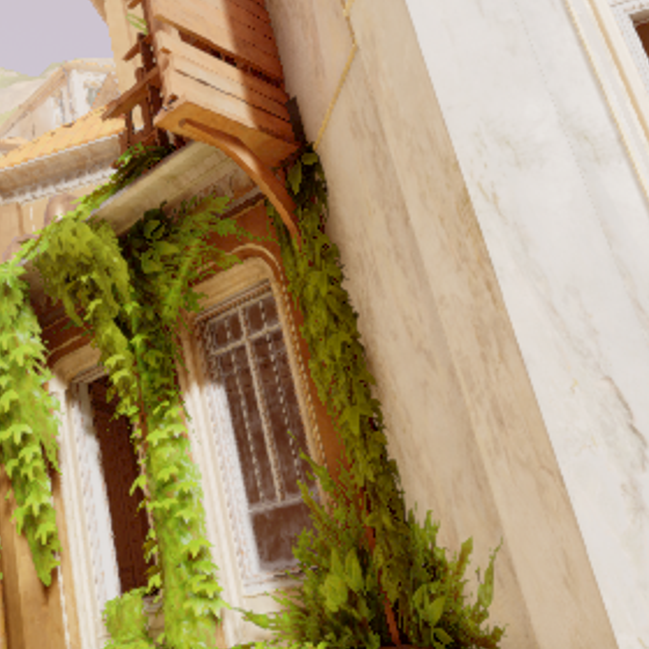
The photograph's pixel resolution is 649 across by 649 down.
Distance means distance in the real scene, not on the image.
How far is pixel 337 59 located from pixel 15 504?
245 inches

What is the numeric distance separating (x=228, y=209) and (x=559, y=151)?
12.9 feet

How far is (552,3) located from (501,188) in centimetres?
110

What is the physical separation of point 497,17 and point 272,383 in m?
8.53

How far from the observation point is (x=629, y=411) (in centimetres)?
326

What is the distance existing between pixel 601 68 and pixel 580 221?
0.86m

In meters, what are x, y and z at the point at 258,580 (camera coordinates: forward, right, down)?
(6.92, -0.64, 2.36)

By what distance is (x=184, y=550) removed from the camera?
22.6ft

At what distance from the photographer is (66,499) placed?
8.46 m

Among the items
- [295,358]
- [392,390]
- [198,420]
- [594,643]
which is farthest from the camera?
[198,420]

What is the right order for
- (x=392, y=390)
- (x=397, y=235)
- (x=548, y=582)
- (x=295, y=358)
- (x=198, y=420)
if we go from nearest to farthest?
(x=548, y=582), (x=397, y=235), (x=392, y=390), (x=295, y=358), (x=198, y=420)

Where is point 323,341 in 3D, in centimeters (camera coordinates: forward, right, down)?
(603, -4, 13)

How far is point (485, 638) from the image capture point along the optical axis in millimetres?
4520

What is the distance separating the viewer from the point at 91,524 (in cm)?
841

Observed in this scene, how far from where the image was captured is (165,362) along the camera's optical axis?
24.4ft

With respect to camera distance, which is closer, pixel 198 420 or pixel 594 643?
pixel 594 643

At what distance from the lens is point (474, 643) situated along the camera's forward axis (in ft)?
15.4

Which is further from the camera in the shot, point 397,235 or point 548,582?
point 397,235

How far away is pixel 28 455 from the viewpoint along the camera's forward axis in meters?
8.09

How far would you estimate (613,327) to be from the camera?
3342 mm

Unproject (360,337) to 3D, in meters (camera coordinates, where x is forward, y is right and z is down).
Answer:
(5.79, 0.25, 0.09)

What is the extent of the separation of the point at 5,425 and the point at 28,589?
1.87 metres

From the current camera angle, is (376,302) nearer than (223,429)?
Yes
